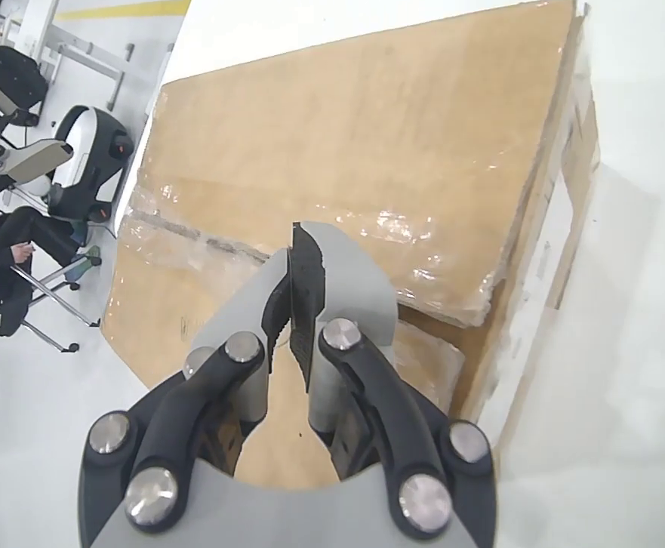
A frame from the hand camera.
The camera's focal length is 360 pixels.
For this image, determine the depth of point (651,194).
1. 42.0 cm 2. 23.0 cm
2
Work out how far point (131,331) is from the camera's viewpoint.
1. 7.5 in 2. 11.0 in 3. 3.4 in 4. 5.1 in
2
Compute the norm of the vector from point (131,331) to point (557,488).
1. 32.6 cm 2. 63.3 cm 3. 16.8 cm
1
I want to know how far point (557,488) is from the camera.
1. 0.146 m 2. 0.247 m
2
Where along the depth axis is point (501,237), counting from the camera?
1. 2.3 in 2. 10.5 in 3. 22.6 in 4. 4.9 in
4
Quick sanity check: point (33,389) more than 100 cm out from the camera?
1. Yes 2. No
1
